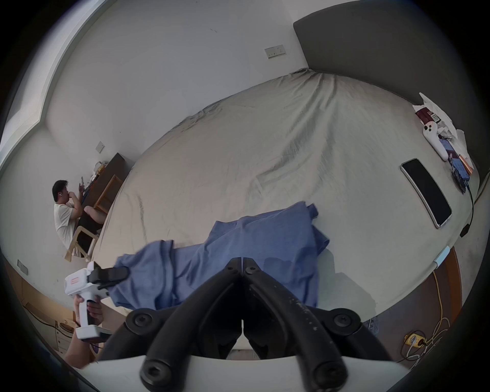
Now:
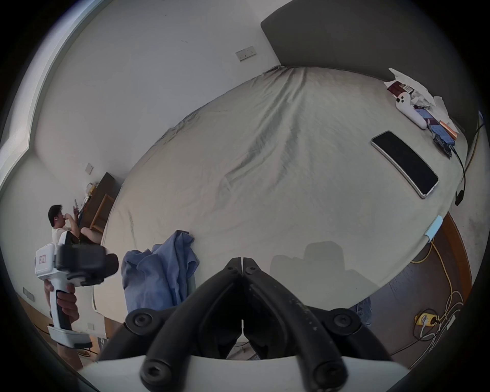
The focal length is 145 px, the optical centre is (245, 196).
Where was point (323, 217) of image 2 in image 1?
[356, 234]
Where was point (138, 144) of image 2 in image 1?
[153, 129]
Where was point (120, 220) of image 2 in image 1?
[128, 204]
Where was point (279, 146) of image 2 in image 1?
[315, 155]
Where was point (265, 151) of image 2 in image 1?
[299, 158]
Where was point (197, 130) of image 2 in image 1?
[220, 123]
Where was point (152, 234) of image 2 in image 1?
[167, 226]
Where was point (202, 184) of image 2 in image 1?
[228, 182]
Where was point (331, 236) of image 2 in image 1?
[361, 254]
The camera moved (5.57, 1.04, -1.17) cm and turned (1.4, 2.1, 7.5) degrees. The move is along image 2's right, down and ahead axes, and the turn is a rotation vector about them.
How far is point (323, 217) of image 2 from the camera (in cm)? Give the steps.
Match in image 1: (356, 234)
Lens distortion: too large to triangulate
Depth by eye ≈ 19.3 cm
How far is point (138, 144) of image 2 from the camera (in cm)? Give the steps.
Match in image 1: (153, 129)
Lens distortion: too large to triangulate
Depth by eye ≈ 120.1 cm
